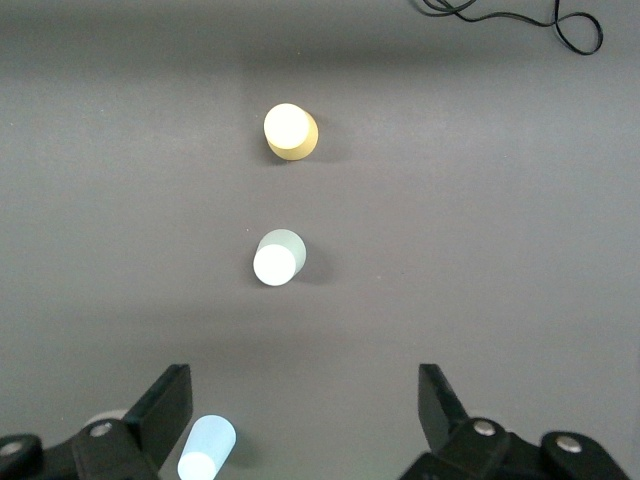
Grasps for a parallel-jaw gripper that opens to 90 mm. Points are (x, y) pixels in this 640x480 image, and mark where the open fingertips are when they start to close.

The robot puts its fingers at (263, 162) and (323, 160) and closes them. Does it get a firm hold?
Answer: No

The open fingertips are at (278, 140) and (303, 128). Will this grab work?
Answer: No

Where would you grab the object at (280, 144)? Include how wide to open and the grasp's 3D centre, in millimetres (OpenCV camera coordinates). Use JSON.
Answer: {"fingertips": [[267, 151], [313, 113]], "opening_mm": 79, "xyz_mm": [-43, -146, 517]}

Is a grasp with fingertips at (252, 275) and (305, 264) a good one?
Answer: Yes

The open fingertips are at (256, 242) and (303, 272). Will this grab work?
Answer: Yes

